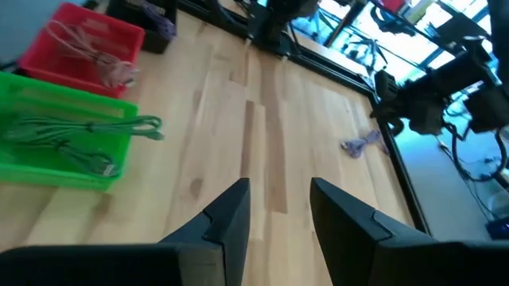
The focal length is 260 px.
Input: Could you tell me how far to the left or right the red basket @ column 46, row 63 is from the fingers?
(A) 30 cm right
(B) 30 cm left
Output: B
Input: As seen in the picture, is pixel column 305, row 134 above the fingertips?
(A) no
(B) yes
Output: B
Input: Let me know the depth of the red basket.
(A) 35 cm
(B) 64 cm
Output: A
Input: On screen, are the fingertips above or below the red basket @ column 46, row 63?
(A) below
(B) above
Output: A
